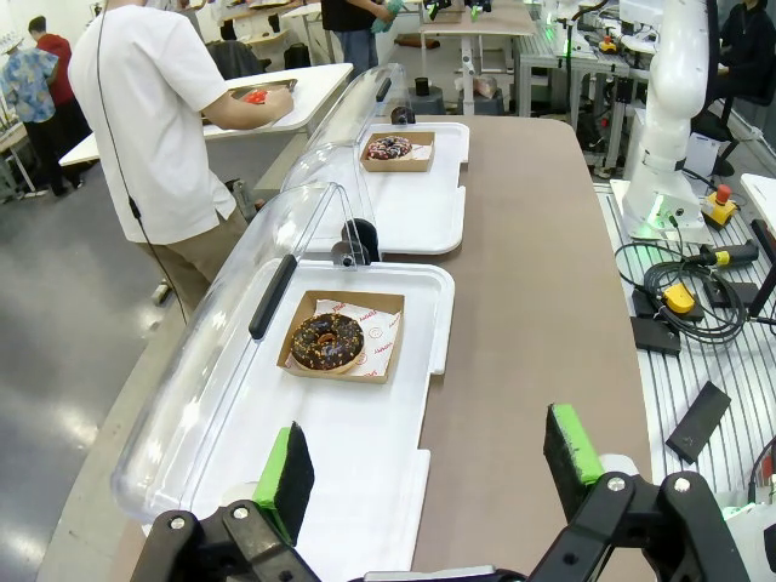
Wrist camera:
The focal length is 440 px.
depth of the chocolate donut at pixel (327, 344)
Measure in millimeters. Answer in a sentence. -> The camera is separated from the chocolate donut at pixel (327, 344) by 545 mm.
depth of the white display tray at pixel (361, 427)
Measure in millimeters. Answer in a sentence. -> The camera is separated from the white display tray at pixel (361, 427) by 480 mm.
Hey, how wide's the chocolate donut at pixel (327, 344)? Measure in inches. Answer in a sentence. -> The chocolate donut at pixel (327, 344) is approximately 3.5 in in width.
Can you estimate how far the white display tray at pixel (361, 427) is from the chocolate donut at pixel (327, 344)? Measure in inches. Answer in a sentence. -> The direct distance between the chocolate donut at pixel (327, 344) and the white display tray at pixel (361, 427) works out to 4.6 in.
